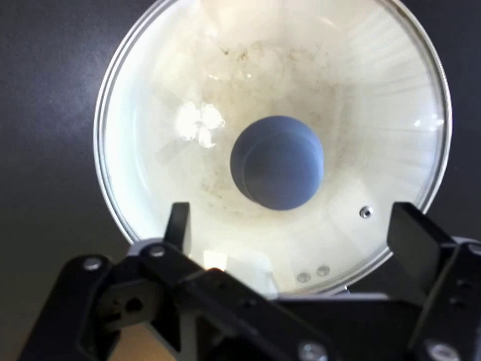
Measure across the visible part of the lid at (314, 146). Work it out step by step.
True size ≈ 27.1 cm
Endpoints: (95, 146), (448, 146)
Apparent size = 448 - 95 = 353 px
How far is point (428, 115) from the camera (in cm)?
28.7
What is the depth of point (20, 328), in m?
0.433
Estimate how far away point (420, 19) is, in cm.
32.9
